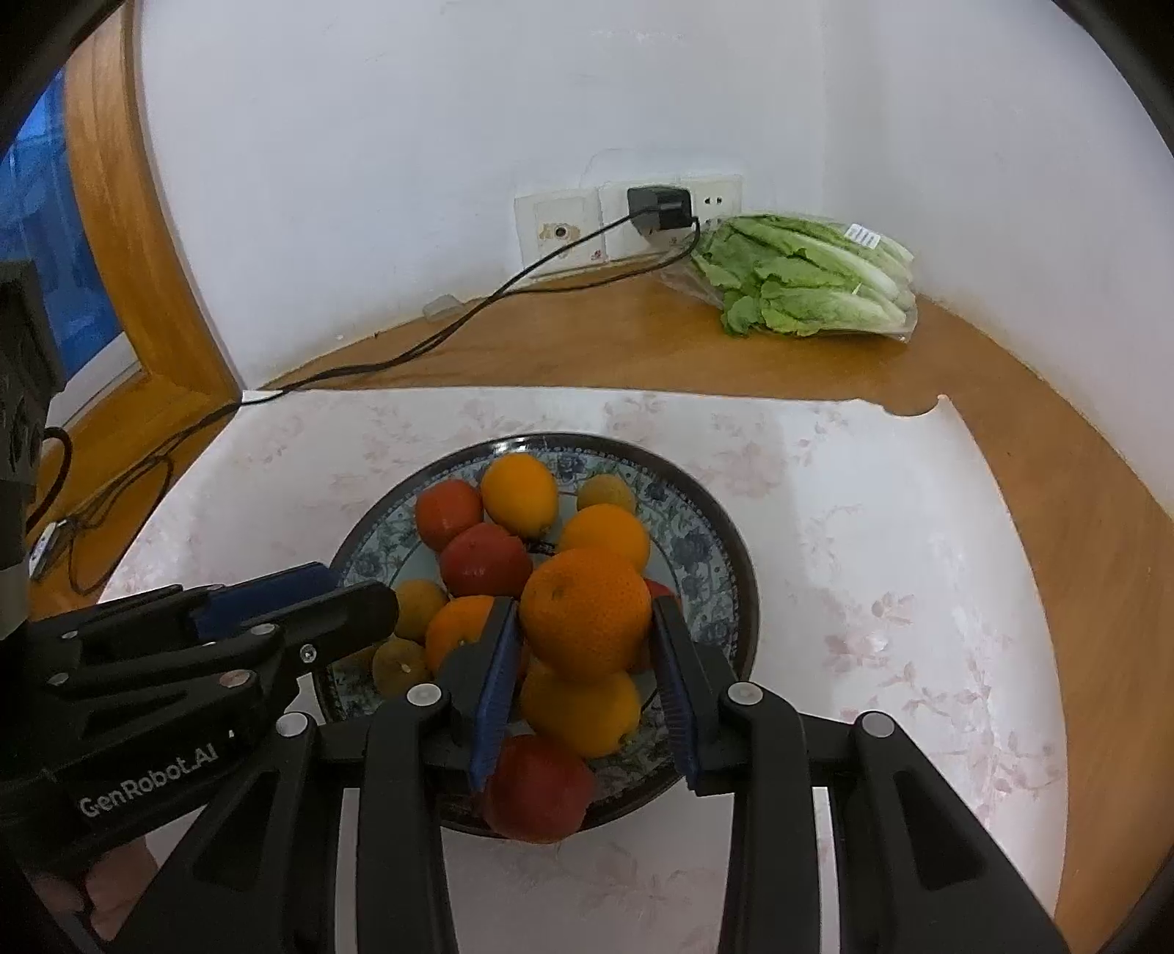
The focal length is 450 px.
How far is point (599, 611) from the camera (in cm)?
9.9
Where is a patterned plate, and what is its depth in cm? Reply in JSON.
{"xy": [698, 558], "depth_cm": 17.4}
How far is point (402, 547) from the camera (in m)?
0.20
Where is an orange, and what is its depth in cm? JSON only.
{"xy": [585, 607], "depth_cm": 9.9}
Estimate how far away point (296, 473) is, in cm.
25.7
